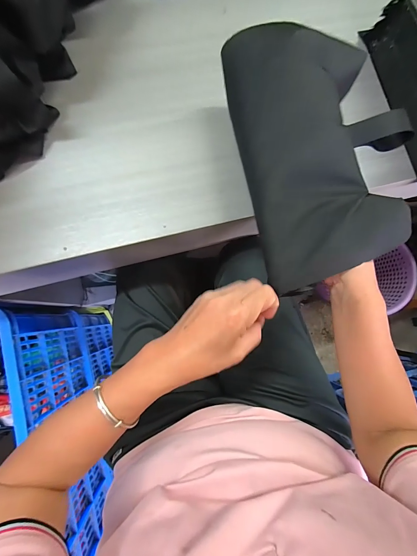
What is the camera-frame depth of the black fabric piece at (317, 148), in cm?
29.8
